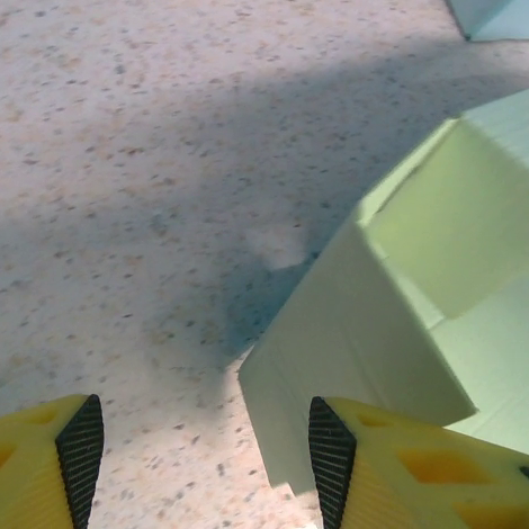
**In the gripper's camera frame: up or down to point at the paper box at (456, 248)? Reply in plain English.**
Needs to go up.

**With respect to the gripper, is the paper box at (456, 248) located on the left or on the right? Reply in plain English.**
Right!

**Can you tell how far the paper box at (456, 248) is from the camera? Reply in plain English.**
Estimated at 11.7 centimeters.

